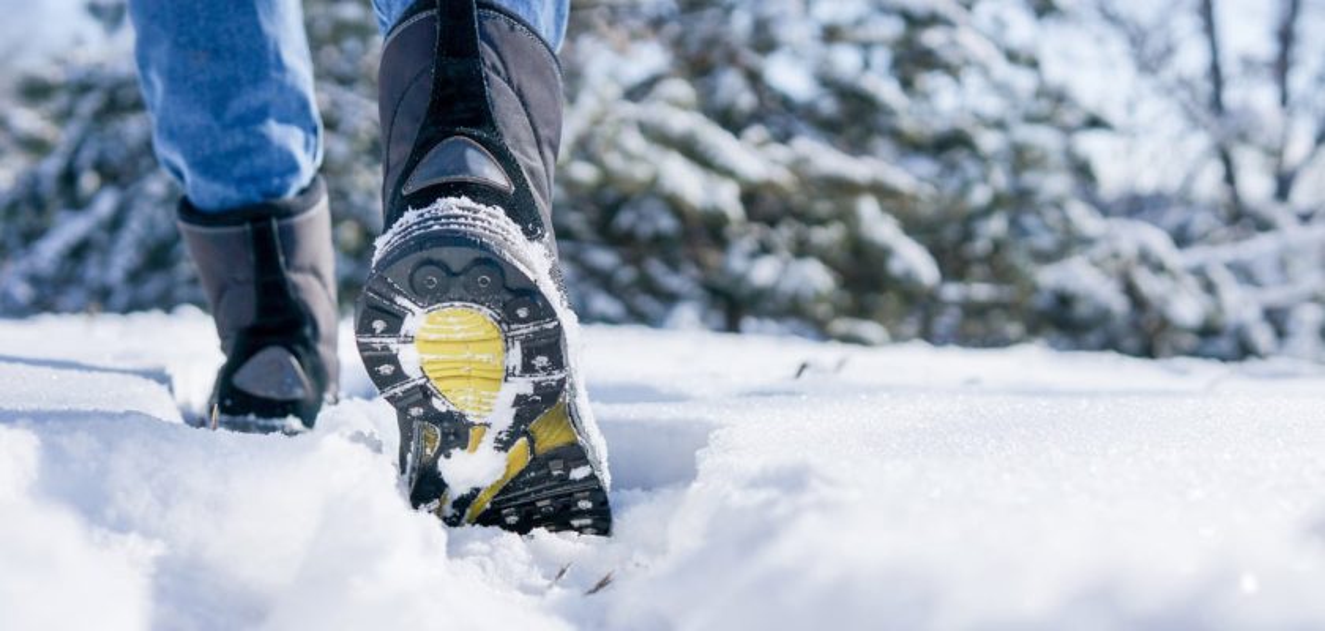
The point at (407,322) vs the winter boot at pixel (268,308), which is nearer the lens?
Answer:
The point at (407,322)
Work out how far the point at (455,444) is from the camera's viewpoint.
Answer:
About 89.3 cm
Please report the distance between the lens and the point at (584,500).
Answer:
About 90.4 cm
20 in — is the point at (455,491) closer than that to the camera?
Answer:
No
